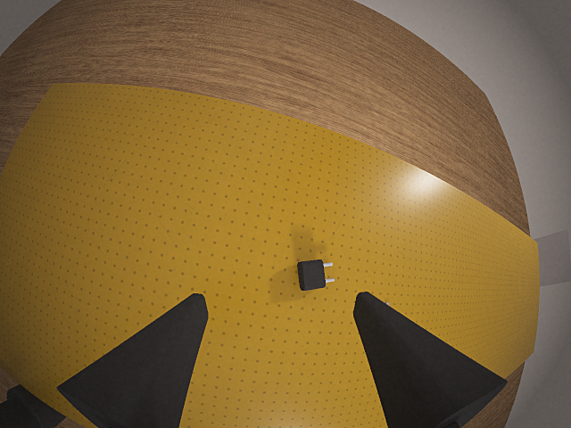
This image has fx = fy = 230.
If I'm looking through this camera, how far away is the surface at (111, 34) in cm?
Answer:
around 115.5 cm
i need the depth for the plug near (312, 275)
In cm, please.
Answer:
around 24.4 cm
please estimate depth for the surface at (219, 30)
In cm, please.
Answer:
around 142.7 cm
Tell me the distance from the camera to the surface at (249, 134). In cm, please.
Answer:
around 29.3 cm
From the camera's point of view, which is nearer: the surface at (456, 340) or the surface at (94, 237)?
Answer:
the surface at (94, 237)
